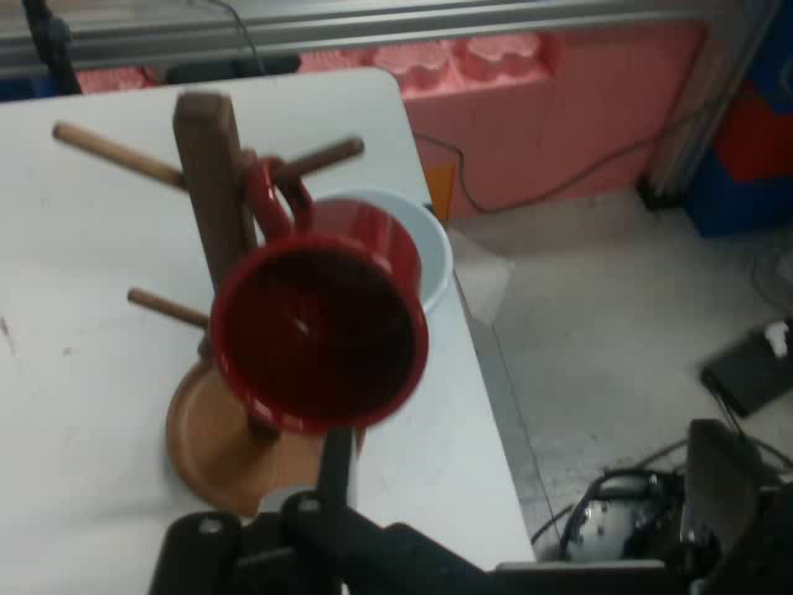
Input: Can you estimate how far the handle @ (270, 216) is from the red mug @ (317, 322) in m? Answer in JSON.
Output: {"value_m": 0.113}
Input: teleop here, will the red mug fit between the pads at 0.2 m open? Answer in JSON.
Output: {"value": true}
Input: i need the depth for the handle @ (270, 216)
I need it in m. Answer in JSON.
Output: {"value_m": 0.329}
